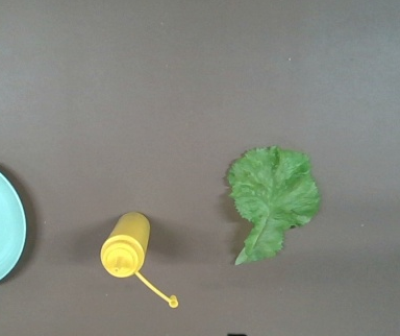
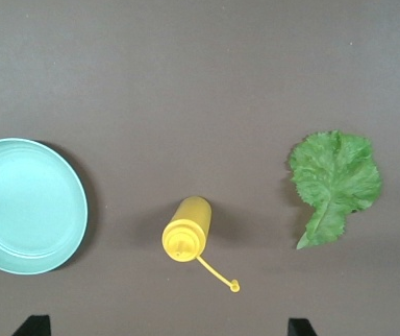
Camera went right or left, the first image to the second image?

Left

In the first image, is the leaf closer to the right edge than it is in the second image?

No

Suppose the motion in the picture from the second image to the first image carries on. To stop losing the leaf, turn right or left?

Left

